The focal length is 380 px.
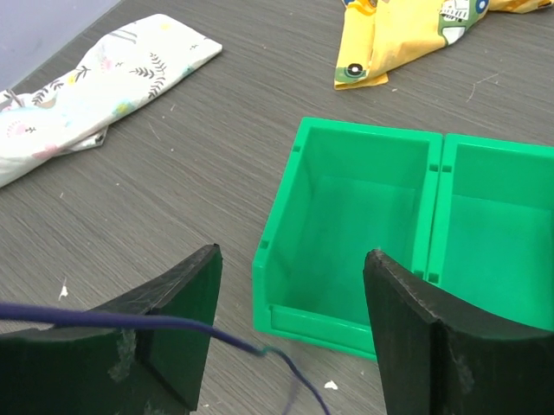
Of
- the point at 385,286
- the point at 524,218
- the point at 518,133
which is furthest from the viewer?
the point at 518,133

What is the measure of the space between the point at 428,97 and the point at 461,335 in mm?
405

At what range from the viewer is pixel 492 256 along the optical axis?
1.038 feet

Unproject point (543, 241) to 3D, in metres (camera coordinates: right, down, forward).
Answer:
(0.233, 0.030, 0.312)

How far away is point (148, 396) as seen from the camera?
0.082 meters

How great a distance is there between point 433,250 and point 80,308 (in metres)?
0.332

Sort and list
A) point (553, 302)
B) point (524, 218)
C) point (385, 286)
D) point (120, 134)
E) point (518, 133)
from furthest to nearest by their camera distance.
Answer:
point (120, 134) → point (518, 133) → point (524, 218) → point (553, 302) → point (385, 286)

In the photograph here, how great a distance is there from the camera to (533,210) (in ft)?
1.071

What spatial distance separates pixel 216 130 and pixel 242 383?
10.97 inches

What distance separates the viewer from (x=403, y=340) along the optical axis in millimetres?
94

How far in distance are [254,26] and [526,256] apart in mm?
442

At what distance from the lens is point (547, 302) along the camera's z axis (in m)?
0.291

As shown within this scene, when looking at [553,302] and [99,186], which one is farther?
[99,186]

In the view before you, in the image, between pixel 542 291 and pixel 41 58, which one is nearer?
pixel 542 291

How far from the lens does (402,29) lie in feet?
1.405

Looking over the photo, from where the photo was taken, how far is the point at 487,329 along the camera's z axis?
2.63 inches

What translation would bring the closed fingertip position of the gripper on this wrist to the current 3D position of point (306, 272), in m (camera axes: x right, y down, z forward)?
(0.022, 0.040, 0.195)

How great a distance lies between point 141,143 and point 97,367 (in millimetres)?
435

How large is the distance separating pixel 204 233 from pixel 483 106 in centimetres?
32.7

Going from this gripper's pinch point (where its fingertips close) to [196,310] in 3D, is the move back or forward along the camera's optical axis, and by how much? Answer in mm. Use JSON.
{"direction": "back", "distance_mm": 29}

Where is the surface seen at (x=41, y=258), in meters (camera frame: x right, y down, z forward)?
(-0.252, 0.054, 0.413)

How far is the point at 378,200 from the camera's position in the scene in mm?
363

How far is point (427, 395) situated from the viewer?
0.078 m

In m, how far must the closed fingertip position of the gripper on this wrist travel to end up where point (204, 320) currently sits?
0.041

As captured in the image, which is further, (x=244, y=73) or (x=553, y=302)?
(x=244, y=73)

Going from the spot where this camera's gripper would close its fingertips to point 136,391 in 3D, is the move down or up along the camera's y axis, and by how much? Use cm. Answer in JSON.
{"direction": "down", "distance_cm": 1.7}

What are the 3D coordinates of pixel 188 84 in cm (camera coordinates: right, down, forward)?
(-11.5, -16.0, 49.5)
